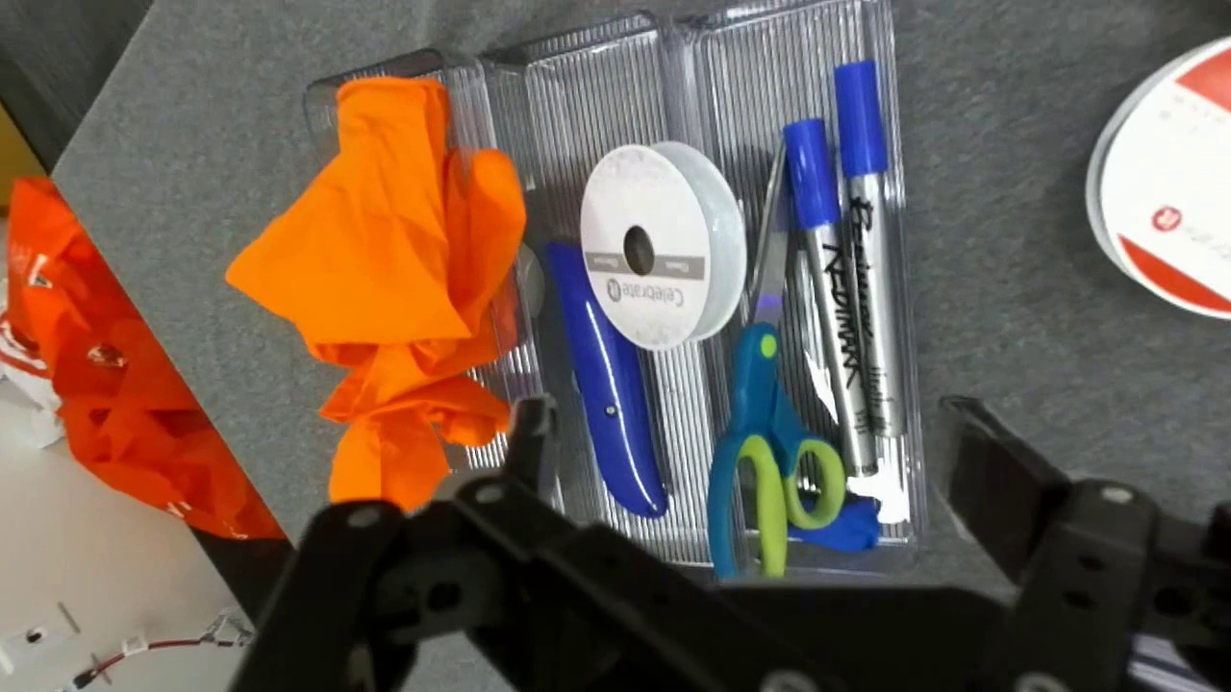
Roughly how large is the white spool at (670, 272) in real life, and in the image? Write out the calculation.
True size ≈ 7.5 cm
Endpoints: (643, 146), (686, 342)
Apparent size = sqrt((686 - 643)^2 + (342 - 146)^2) = 201 px
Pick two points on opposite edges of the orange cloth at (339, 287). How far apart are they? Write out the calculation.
True size ≈ 11.5 cm
Endpoints: (227, 278), (513, 302)
Apparent size = sqrt((513 - 227)^2 + (302 - 278)^2) = 287 px
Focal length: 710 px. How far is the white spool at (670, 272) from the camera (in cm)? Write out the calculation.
Distance = focal length * true size / apparent size = 710 * 7.5 / 201 = 26.5 cm
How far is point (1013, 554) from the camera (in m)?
0.129
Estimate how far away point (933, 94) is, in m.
0.303
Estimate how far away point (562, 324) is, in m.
0.337
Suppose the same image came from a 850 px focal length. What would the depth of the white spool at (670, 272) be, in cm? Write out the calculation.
Distance = focal length * true size / apparent size = 850 * 7.5 / 201 = 31.7 cm
